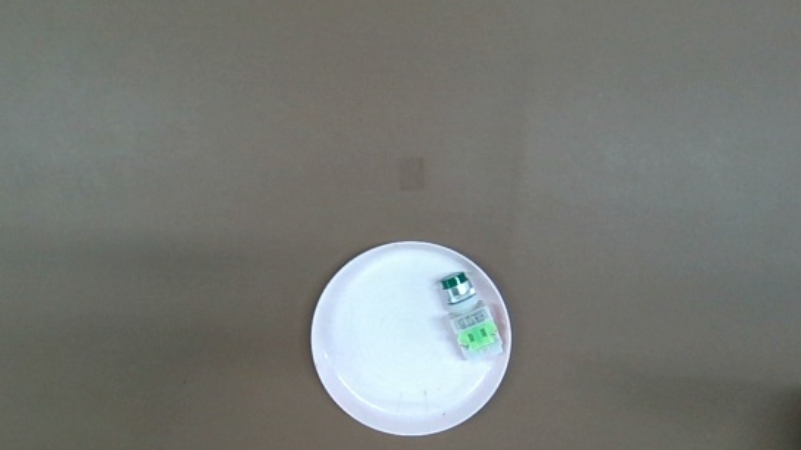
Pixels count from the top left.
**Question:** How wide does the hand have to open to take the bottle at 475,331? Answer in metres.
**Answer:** Maybe 0.037 m.

